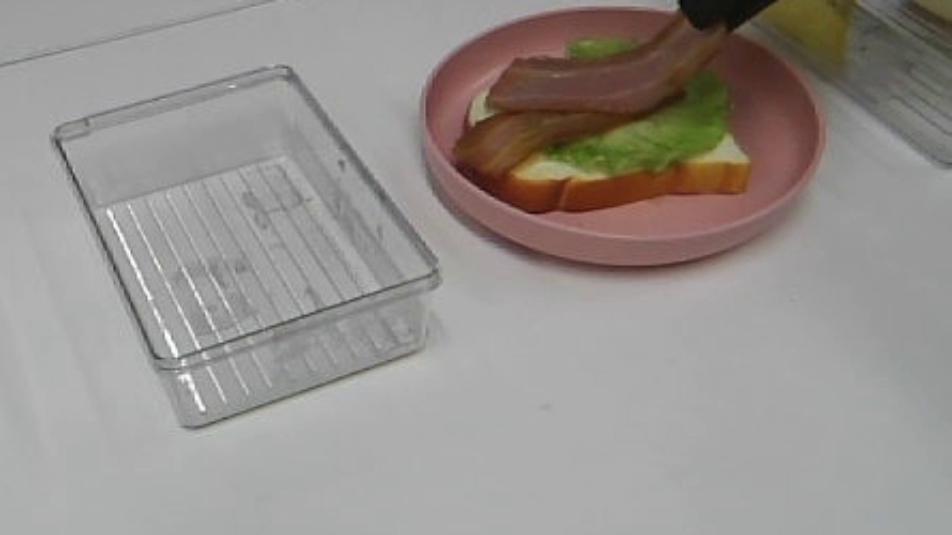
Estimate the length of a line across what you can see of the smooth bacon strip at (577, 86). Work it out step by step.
Actual span ≈ 11.3 cm
Edges: (499, 109), (719, 46)
Span in the image = √((719 - 499)² + (109 - 46)²) = 229 px
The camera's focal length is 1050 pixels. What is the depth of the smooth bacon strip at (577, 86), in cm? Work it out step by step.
Depth = focal length × actual span / span in the image = 1050 × 11.3 / 229 = 51.8 cm
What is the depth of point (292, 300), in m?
0.523
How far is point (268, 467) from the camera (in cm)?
45.5
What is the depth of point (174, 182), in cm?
58.6
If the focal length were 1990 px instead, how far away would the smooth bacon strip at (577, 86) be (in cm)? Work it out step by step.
Depth = focal length × actual span / span in the image = 1990 × 11.3 / 229 = 98.2 cm
